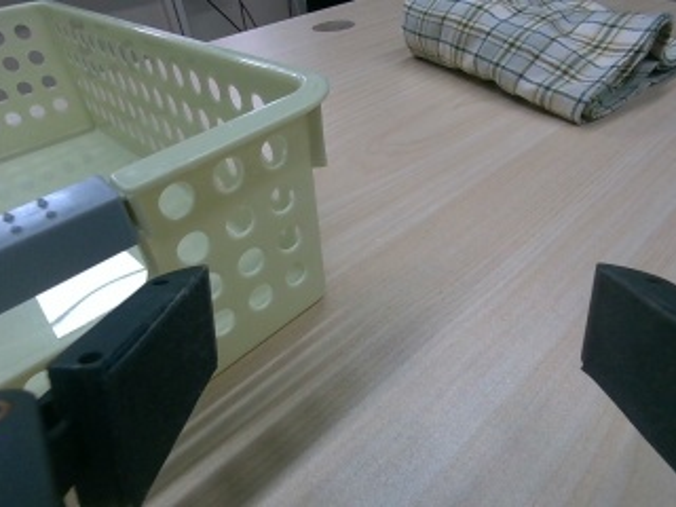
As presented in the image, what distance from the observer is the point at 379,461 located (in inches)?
5.05

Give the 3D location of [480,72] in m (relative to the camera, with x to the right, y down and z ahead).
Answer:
(0.102, -0.129, 0.321)

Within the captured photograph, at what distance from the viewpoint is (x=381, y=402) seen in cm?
14.2

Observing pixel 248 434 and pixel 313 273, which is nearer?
pixel 248 434

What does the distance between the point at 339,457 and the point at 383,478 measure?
1.4 centimetres

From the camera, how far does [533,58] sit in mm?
290

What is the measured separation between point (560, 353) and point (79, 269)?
14.0 cm

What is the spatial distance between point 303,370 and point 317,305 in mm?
30

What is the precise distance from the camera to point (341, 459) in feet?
0.43

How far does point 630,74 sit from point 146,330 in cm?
33.9

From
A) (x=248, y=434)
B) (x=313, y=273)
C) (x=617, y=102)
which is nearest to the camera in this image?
(x=248, y=434)

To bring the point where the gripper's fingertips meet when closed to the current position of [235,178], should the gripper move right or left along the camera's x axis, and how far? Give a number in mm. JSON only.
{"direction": "left", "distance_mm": 43}

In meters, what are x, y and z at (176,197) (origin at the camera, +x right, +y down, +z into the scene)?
(-0.039, -0.014, 0.114)

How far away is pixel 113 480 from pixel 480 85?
1.119 ft

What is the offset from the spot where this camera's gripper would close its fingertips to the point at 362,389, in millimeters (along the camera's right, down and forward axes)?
(-8, 36, 34)

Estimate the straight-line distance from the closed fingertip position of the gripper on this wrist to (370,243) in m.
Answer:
0.09

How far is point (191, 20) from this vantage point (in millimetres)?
1640

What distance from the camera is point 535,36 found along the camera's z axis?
0.966ft

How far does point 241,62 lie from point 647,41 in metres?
0.26

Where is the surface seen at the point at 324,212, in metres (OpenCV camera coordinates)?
(-0.006, -0.020, 0.226)

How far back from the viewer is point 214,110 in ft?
0.60

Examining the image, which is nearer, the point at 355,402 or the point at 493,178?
the point at 355,402

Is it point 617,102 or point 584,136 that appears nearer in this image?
point 584,136

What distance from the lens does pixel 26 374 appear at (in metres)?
0.09

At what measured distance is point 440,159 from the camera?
10.02 inches

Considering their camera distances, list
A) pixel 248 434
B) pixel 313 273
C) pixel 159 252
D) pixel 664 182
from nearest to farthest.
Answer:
1. pixel 159 252
2. pixel 248 434
3. pixel 313 273
4. pixel 664 182

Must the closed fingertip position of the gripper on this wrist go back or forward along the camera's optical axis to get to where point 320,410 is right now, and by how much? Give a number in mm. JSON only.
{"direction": "forward", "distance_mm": 30}
